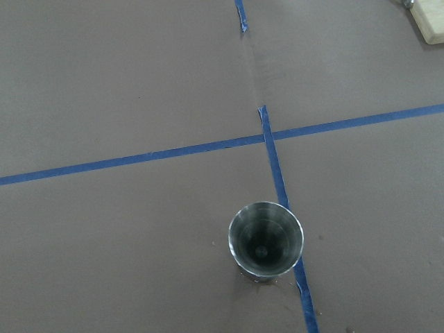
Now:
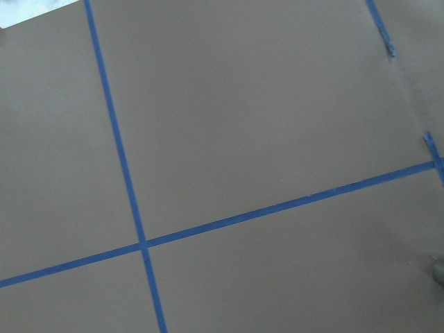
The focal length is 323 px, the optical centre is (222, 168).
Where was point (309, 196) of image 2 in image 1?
[122, 156]
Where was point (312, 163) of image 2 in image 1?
[137, 122]
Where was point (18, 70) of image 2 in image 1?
out of view
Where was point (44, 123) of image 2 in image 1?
out of view
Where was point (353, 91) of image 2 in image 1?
[198, 60]
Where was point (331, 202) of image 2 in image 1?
[145, 165]
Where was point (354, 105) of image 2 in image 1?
[196, 72]
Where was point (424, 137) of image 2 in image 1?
[259, 110]
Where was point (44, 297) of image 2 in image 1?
out of view
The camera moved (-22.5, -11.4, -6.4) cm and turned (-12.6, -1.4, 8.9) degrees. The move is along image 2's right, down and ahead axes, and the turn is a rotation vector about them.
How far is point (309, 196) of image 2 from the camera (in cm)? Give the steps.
In image 1: (122, 156)
Lens distortion: small
With the camera's turn undone = (122, 156) rotated by (12.6, 1.4, -8.9) degrees = (122, 99)
Shift in x = 122 - 309 = -187 px
Pixels from centre = 122 - 222 = -100 px
Depth = (focal length * move right - pixels from centre * move ahead) / shift = (323 * (-22.5) - (-100) * (-6.4)) / (-187) = (-7267.5 - 640) / (-187) = -7907.5 / (-187) = 42.3 cm
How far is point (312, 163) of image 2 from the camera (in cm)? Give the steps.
In image 1: (137, 122)
Lens distortion: small
With the camera's turn undone = (137, 122) rotated by (12.6, 1.4, -8.9) degrees = (129, 61)
Shift in x = 129 - 312 = -183 px
Pixels from centre = 129 - 222 = -93 px
Depth = (focal length * move right - pixels from centre * move ahead) / shift = (323 * (-22.5) - (-93) * (-6.4)) / (-183) = (-7267.5 - 595.2) / (-183) = -7862.7 / (-183) = 43.0 cm
